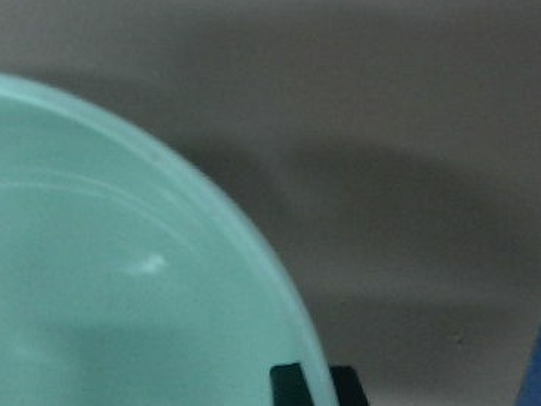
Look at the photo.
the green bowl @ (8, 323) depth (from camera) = 7 inches
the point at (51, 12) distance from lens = 7 inches
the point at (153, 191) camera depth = 6 inches
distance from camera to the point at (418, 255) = 7 inches
